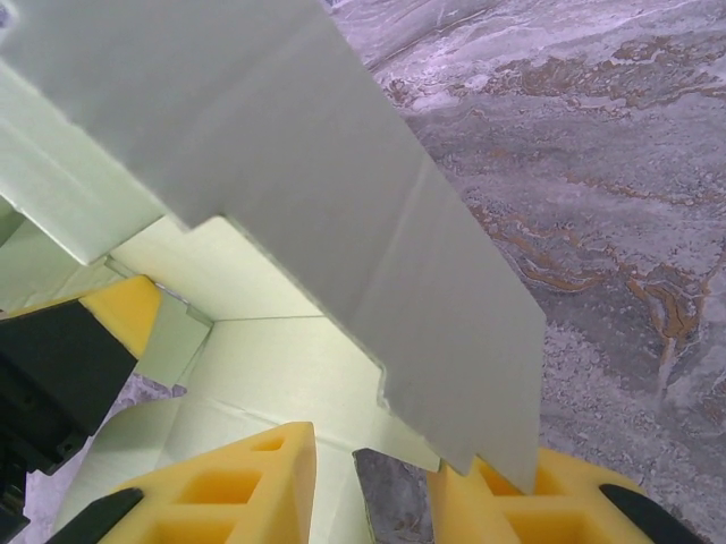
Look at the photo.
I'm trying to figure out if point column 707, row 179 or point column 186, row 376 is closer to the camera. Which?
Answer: point column 707, row 179
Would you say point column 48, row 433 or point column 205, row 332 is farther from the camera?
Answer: point column 205, row 332
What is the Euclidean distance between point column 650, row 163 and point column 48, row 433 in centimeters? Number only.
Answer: 28.2
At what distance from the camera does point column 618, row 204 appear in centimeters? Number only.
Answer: 19.5
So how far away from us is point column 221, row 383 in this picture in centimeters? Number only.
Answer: 20.8
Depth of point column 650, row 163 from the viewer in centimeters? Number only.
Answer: 19.4
